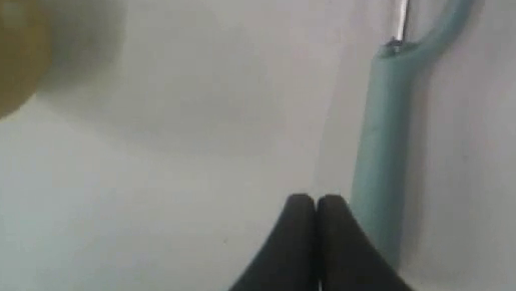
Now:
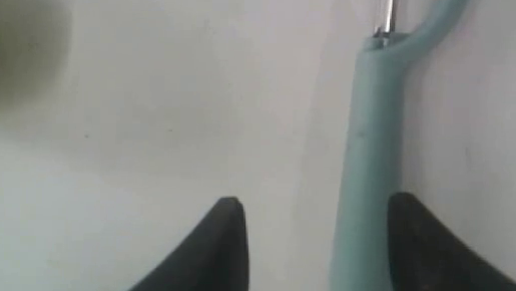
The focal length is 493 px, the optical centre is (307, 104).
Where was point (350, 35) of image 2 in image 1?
[366, 41]
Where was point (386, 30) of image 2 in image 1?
[398, 39]
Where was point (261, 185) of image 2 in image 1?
[282, 166]
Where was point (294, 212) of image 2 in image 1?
[309, 190]
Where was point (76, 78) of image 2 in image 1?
[128, 67]
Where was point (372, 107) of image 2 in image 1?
[382, 106]
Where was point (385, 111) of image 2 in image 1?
[393, 110]
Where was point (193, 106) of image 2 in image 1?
[228, 96]
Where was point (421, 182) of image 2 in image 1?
[420, 170]
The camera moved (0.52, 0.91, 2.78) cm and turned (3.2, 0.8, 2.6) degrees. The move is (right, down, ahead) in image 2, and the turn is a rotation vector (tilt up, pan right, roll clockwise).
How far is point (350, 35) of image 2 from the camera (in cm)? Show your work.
Match in image 1: (366, 41)
Lens distortion: small
With the camera's turn undone = (366, 41) rotated by (-3.2, -0.8, -2.6) degrees = (356, 66)
Disparity in y = 66 - 35 = 31 px
Pixels from centre = 66 - 104 = -38 px
Depth = (focal length × move down - pixels from centre × move ahead) / disparity = (493 × 0.91 - (-38) × 2.78) / 31 = (448.63 - (-105.64)) / 31 = 554.27 / 31 = 17.9 cm
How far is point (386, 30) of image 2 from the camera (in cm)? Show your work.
Match in image 1: (398, 39)
Lens distortion: small
With the camera's turn undone = (398, 39) rotated by (-3.2, -0.8, -2.6) degrees = (388, 63)
Disparity in y = 63 - 30 = 33 px
Pixels from centre = 63 - 104 = -41 px
Depth = (focal length × move down - pixels from centre × move ahead) / disparity = (493 × 0.91 - (-41) × 2.78) / 33 = (448.63 - (-113.98)) / 33 = 562.61 / 33 = 17.0 cm
